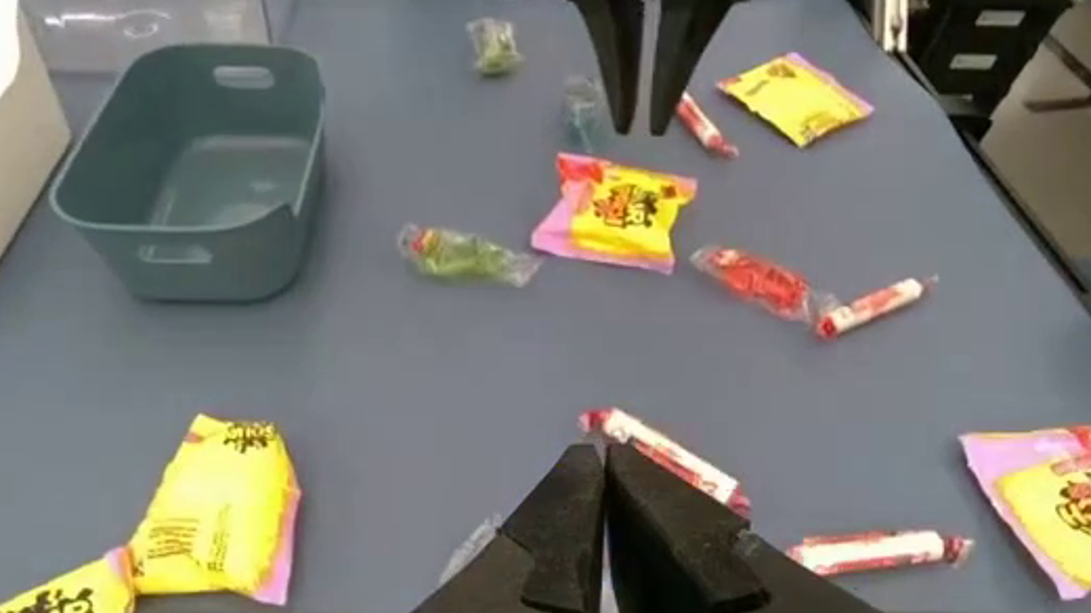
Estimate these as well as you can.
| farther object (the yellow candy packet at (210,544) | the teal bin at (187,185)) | The teal bin |
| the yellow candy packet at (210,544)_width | 2 in |
